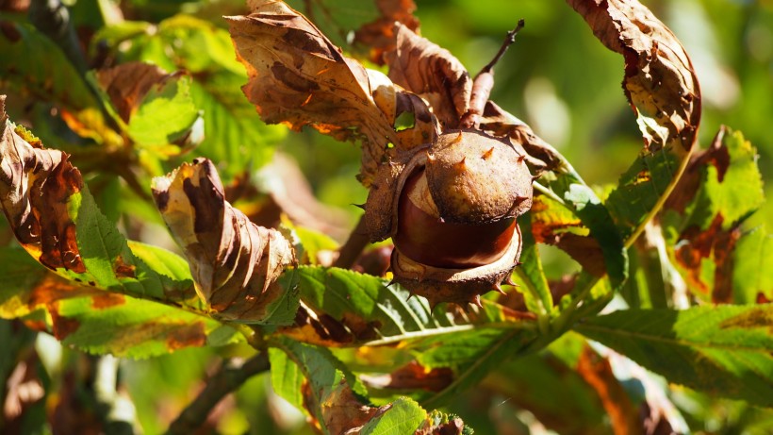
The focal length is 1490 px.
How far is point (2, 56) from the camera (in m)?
0.588
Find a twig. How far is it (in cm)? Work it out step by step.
Location: (485, 83)
Opposite edges: (464, 127), (518, 20)
Size in the image = √((518 − 464)² + (127 − 20)²) = 120 px
Real size ≈ 3.8 cm
Depth = focal length × real size / size in the image = 1490 × 3.8 / 120 = 47.2 cm
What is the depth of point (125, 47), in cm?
66.0
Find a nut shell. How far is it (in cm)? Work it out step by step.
Location: (477, 178)
Opposite edges: (427, 158), (531, 199)
Size in the image = √((531 − 427)² + (199 − 158)²) = 112 px
Real size ≈ 3.2 cm
Depth = focal length × real size / size in the image = 1490 × 3.2 / 112 = 42.6 cm
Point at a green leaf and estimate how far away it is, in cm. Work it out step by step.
Location: (381, 311)
Opposite edges: (302, 298), (534, 326)
Size in the image = √((534 − 302)² + (326 − 298)²) = 234 px
Real size ≈ 7.9 cm
Depth = focal length × real size / size in the image = 1490 × 7.9 / 234 = 50.3 cm
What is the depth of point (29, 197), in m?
0.448
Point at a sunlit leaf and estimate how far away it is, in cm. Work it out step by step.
Location: (226, 247)
Opposite edges: (170, 174), (285, 323)
Size in the image = √((285 − 170)² + (323 − 174)²) = 188 px
Real size ≈ 5.4 cm
Depth = focal length × real size / size in the image = 1490 × 5.4 / 188 = 42.8 cm
